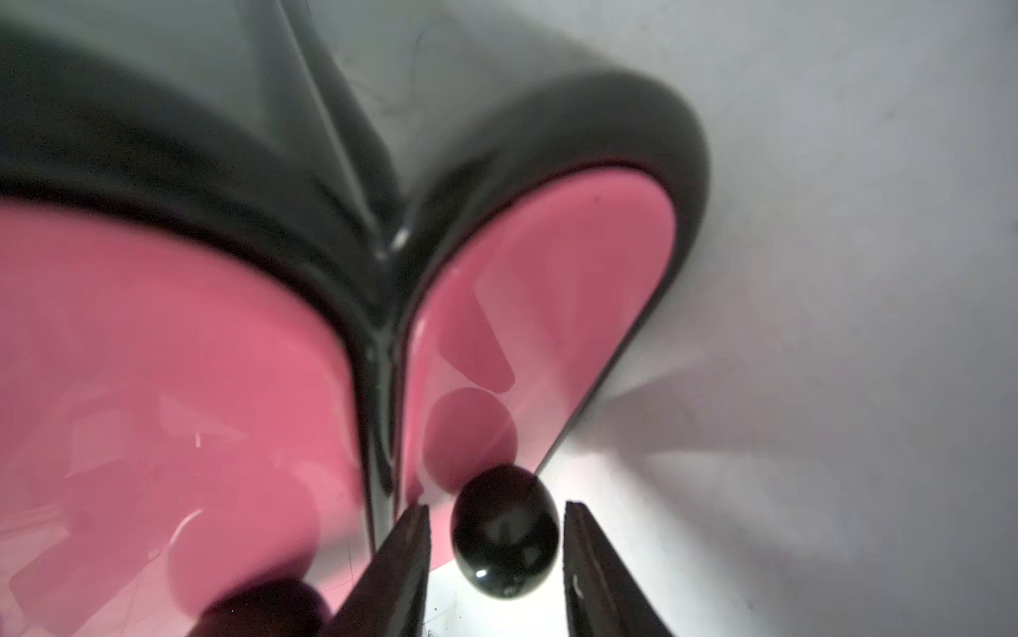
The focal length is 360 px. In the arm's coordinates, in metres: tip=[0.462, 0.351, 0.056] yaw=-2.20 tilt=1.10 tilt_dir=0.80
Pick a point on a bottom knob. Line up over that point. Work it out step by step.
Bottom knob: pixel (503, 543)
Spot straight below the gripper: (499, 522)
Offset right in the image ~ 0.007 m
Offset up in the image ~ 0.003 m
Image right, in the arm's axes = (cos(yaw), sin(yaw)) = (cos(-2.20), sin(-2.20)) = (-0.589, -0.808)
Image up, in the arm's axes = (-sin(yaw), cos(yaw)) = (0.808, -0.589)
Move = offset right * image right + offset up * image up = 0.007 * (-0.589, -0.808) + 0.003 * (0.808, -0.589) = (-0.002, -0.007) m
Goal = tip + move = (0.462, 0.351) + (-0.002, -0.007) = (0.460, 0.344) m
Distance to move = sqrt((-0.002)**2 + (-0.007)**2) = 0.007 m
Lined up to begin with (within 0.02 m)? 0.007 < 0.02, so yes
